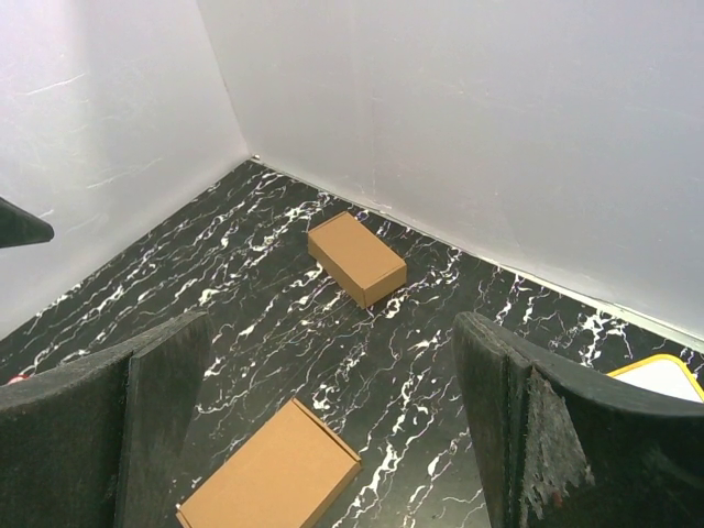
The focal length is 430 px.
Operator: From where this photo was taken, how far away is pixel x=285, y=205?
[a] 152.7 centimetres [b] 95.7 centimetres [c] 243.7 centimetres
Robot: [b] 95.7 centimetres
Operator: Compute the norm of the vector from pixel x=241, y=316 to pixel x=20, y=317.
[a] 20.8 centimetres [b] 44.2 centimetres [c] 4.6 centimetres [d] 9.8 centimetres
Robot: [b] 44.2 centimetres
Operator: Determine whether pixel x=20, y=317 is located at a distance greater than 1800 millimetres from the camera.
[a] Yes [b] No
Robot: [b] No
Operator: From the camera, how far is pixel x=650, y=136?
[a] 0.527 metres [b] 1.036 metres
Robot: [a] 0.527 metres
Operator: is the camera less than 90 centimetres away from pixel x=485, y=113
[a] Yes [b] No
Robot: [a] Yes
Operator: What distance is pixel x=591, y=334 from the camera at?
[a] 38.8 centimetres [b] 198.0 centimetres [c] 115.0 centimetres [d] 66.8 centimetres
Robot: [d] 66.8 centimetres
